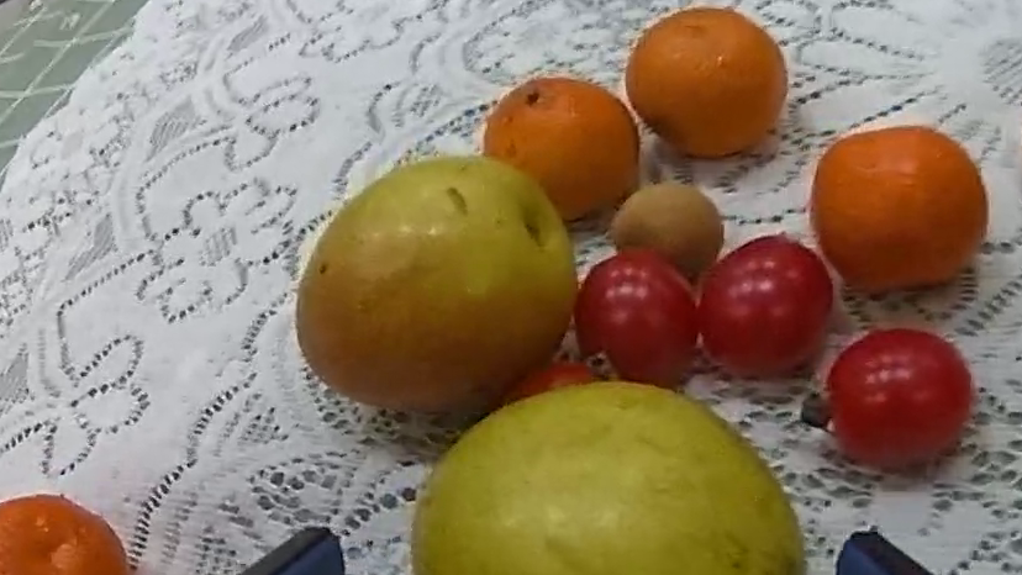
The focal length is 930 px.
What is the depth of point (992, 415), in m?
0.196
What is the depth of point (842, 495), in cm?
19.4
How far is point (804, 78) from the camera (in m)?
0.290
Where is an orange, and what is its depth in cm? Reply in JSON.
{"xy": [705, 75], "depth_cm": 24.9}
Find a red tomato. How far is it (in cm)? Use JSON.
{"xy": [767, 299], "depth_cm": 20.5}
